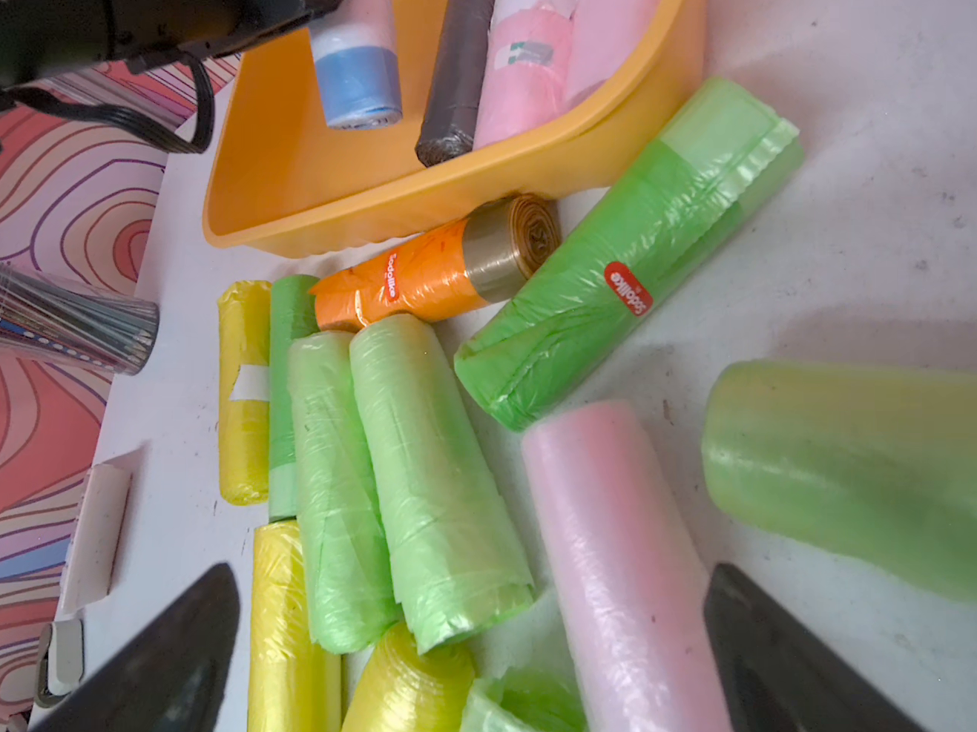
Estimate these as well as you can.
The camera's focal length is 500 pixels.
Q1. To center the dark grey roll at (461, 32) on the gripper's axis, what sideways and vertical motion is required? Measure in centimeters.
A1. left 1 centimetre and up 9 centimetres

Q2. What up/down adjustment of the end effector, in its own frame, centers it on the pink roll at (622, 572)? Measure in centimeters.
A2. down 5 centimetres

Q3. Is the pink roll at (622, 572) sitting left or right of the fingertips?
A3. right

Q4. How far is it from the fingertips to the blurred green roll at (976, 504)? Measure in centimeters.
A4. 12 centimetres

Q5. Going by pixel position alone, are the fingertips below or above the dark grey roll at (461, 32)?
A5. below

